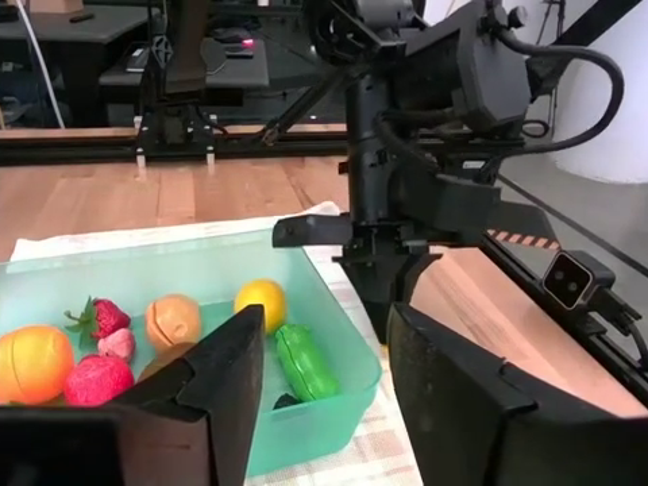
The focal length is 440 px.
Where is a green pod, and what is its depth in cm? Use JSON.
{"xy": [309, 377], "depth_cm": 30.4}
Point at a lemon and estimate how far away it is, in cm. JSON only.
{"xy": [262, 292], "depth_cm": 35.7}
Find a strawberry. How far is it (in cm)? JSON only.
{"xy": [103, 317], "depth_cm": 34.3}
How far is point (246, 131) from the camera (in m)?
0.767
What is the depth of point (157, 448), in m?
0.045
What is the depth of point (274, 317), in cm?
35.7
